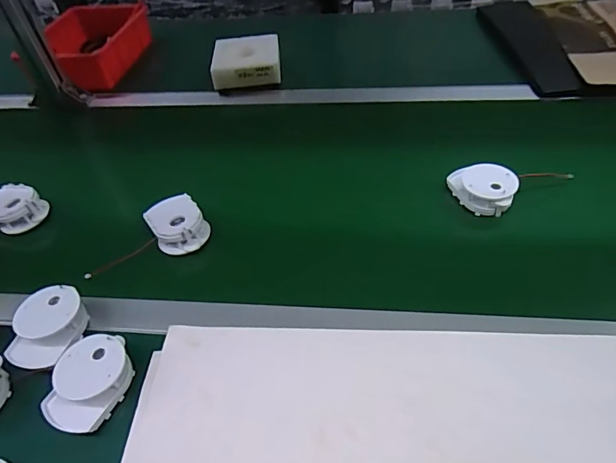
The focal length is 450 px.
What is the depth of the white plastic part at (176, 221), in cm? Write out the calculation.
Opposite edges: (165, 198), (193, 252)
True size ≈ 7.4 cm
Size in the image = √((193 − 165)² + (252 − 198)²) = 61 px
Depth = focal length × true size ÷ size in the image = 450 × 7.4 ÷ 61 = 54.6 cm
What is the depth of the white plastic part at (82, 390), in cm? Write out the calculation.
Opposite edges: (116, 335), (67, 432)
True size ≈ 10.0 cm
Size in the image = √((116 − 67)² + (432 − 335)²) = 109 px
Depth = focal length × true size ÷ size in the image = 450 × 10.0 ÷ 109 = 41.3 cm
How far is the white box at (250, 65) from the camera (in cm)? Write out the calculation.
Opposite edges: (210, 65), (280, 65)
True size ≈ 12.6 cm
Size in the image = 280 − 210 = 70 px
Depth = focal length × true size ÷ size in the image = 450 × 12.6 ÷ 70 = 81.0 cm
